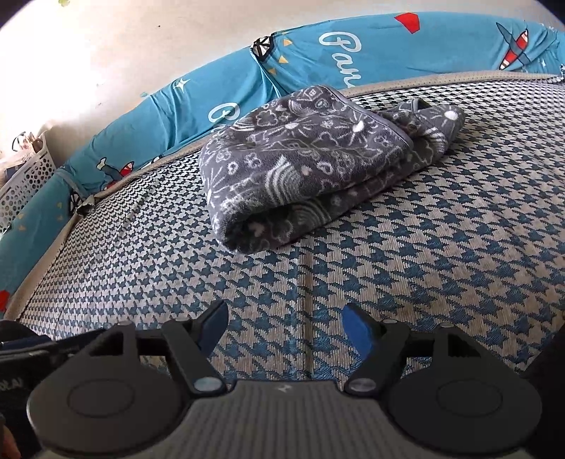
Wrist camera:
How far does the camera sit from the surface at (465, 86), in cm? Its depth is about 34.3 centimetres.
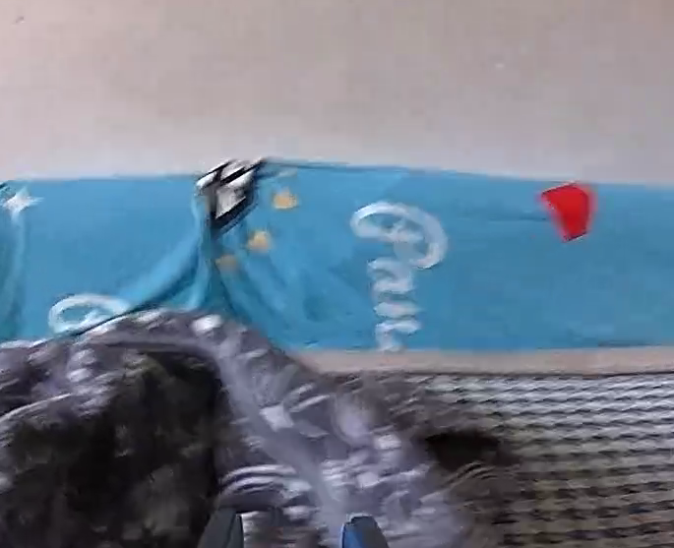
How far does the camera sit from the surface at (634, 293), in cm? Its depth is about 66.8 centimetres.
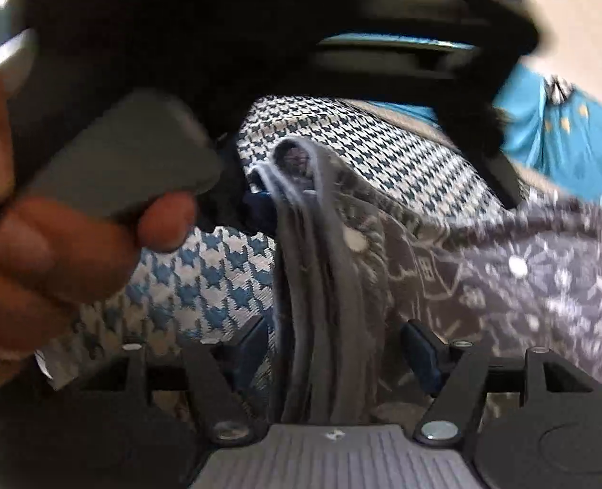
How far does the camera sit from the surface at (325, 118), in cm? Its depth is about 43.8 centimetres.
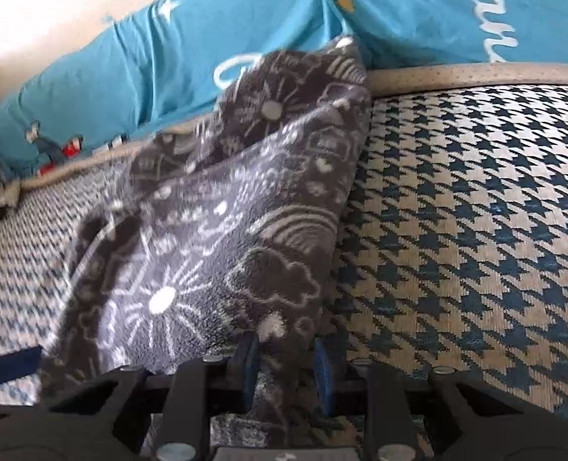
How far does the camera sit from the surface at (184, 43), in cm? Its depth is about 37.9 centimetres.
